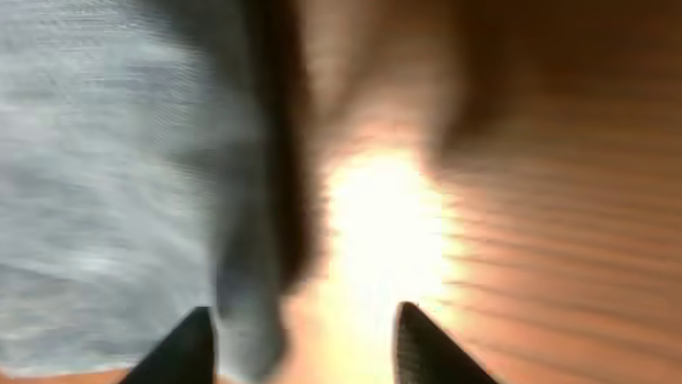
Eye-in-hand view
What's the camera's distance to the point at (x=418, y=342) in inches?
3.1 inches

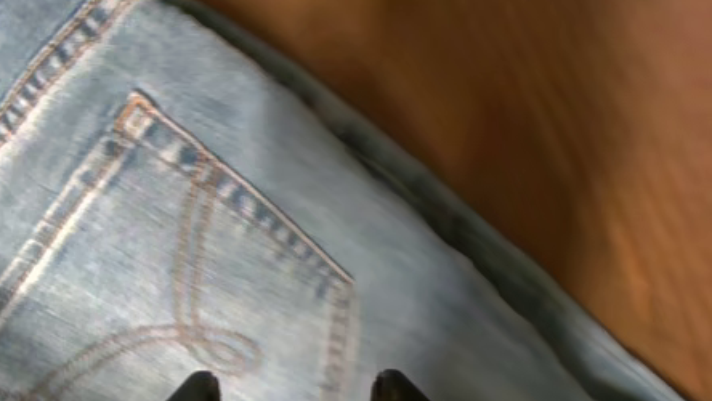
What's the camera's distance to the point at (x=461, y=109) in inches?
9.9 inches

